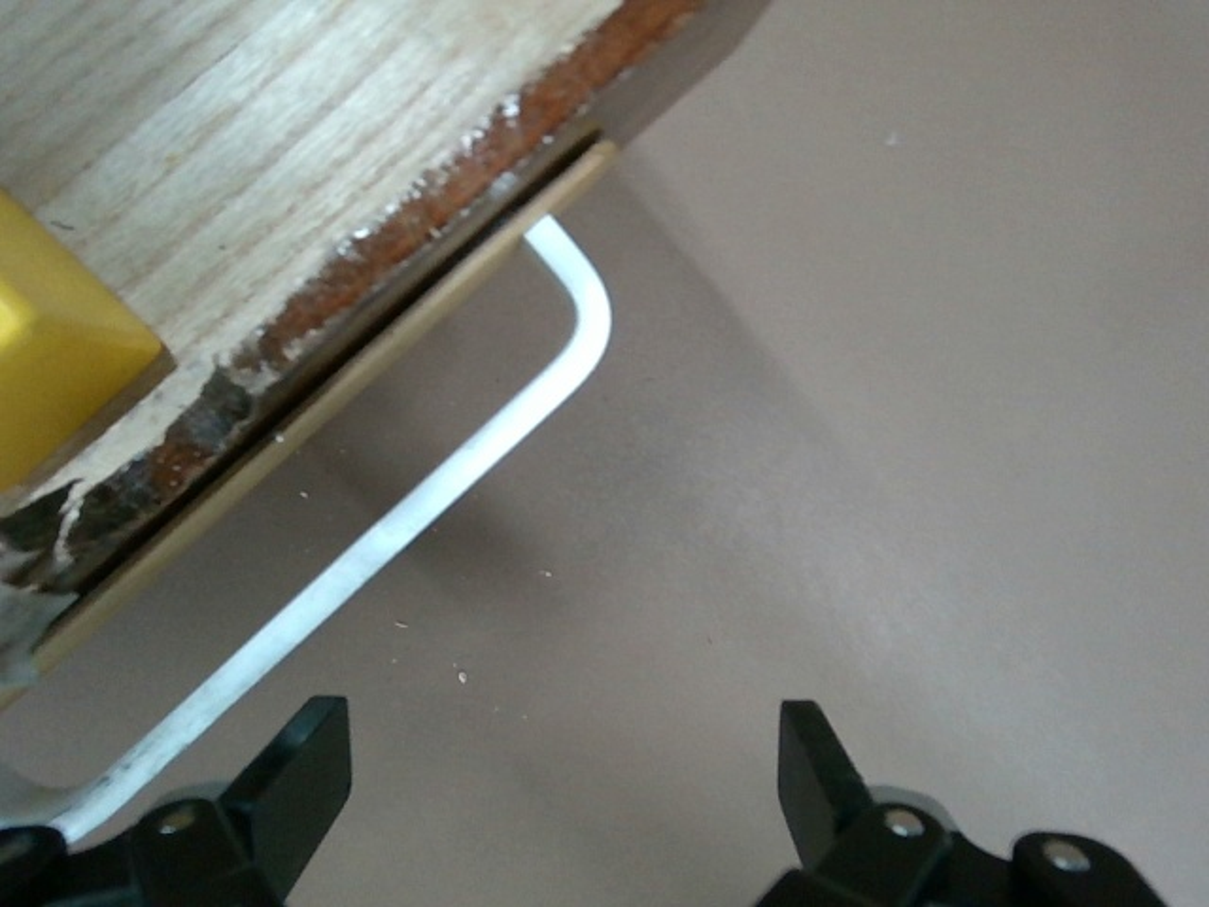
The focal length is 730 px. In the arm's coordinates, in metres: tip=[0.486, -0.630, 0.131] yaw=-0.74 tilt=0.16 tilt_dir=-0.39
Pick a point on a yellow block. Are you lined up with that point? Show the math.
Yellow block: at (57, 361)
Spot straight below the gripper: (534, 602)
Offset right in the image ≈ -0.099 m
Offset up in the image ≈ 0.085 m
Image right, in the arm's axes = (cos(yaw), sin(yaw)) = (cos(-0.74), sin(-0.74)) = (0.738, -0.674)
Image up, in the arm's axes = (-sin(yaw), cos(yaw)) = (0.674, 0.738)
Move = offset right × image right + offset up × image up = -0.099 × (0.738, -0.674) + 0.085 × (0.674, 0.738) = (-0.016, 0.129) m
New position = tip + move = (0.486, -0.630) + (-0.016, 0.129) = (0.470, -0.501) m
Length of the move = √((-0.016)² + 0.129²) = 0.130 m
Lined up (within 0.02 m)? 0.130 ≥ 0.02, so no
